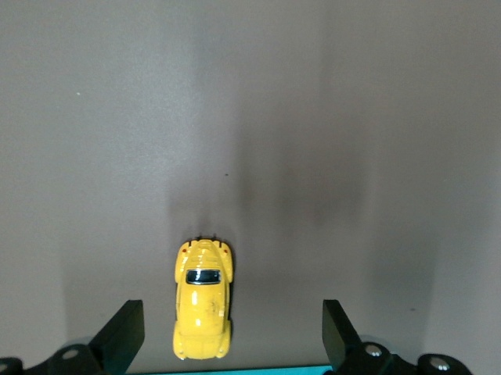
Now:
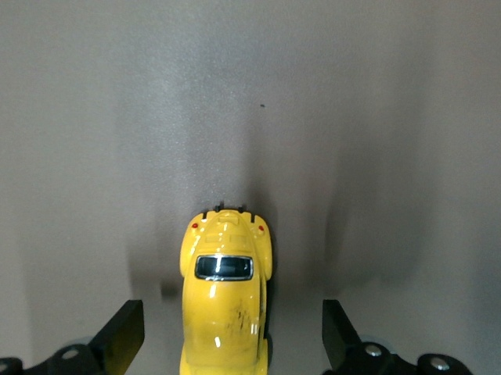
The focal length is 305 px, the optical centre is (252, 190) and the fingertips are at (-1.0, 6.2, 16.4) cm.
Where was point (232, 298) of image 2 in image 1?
[208, 294]
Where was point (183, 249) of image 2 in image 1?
[177, 265]
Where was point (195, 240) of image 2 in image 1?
[184, 259]
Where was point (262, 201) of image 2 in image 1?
[227, 232]
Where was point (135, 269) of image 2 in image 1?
[141, 277]
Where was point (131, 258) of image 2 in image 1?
[138, 270]
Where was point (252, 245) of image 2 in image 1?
[220, 262]
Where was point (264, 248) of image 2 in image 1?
[228, 263]
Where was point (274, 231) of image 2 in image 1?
[234, 251]
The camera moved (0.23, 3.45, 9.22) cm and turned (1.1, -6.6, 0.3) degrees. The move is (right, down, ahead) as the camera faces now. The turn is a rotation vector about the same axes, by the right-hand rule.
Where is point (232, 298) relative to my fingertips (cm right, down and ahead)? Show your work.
Match in image 1: (208, 294)
Lens distortion: small, but the shift is too small to rely on once the turn is undone
Estimated depth ≈ 13.3 cm
Right of the camera = (x − centre x) × depth / focal length = (232 − 252) × 13.3 / 305 = -0.9 cm
Down from the camera = (y − centre y) × depth / focal length = (298 − 190) × 13.3 / 305 = 4.7 cm
Offset = (right, down, depth) − fingertips = (-0.9, 4.7, 13.3) − (-1.0, 6.2, 16.4) = (0.1, -1.5, -3.1) cm
Is that point where the fingertips would close? maybe
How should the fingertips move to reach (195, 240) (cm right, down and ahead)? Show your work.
Match in image 1: (184, 259)
Lens distortion: small
With the camera's turn undone = (184, 259) rotated by (-1.1, 6.6, -0.3) degrees = (220, 264)
Disparity in x = 220 − 195 = 25 px
Pixels from centre = 220 − 252 = -32 px
Depth = (focal length × move right − pixels from centre × move ahead) / disparity = (305 × 0.23 − (-32) × 9.22) / 25 = (70.15 − (-295.04)) / 25 = 365.19 / 25 = 14.6 cm
Right of the camera = (x − centre x) × depth / focal length = (195 − 252) × 14.6 / 305 = -2.7 cm
Down from the camera = (y − centre y) × depth / focal length = (240 − 190) × 14.6 / 305 = 2.4 cm
Offset = (right, down, depth) − fingertips = (-2.7, 2.4, 14.6) − (-1.0, 6.2, 16.4) = (-1.7, -3.8, -1.8) cm
Is that point where the fingertips would close? no
